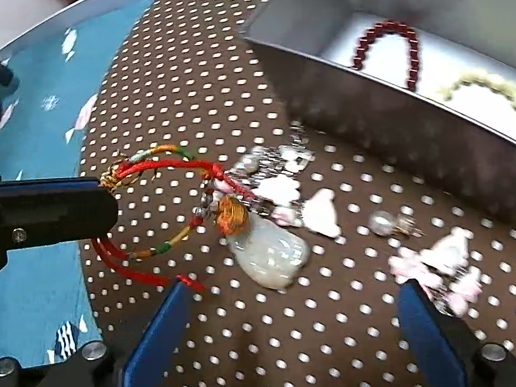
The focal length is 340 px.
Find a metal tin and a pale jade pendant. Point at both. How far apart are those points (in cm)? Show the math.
Metal tin: at (473, 13), depth ≈ 14.5 cm
Pale jade pendant: at (269, 253), depth ≈ 15.8 cm
Difference across the image ≈ 16.4 cm
Depth difference = 15.8 − 14.5 = 1.3 cm
Total distance = √(difference across the image² + depth difference²) = √(16.4² + 1.3²) = 16.5 cm
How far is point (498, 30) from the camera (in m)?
0.143
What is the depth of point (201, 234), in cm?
17.8
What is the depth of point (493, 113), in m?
0.149
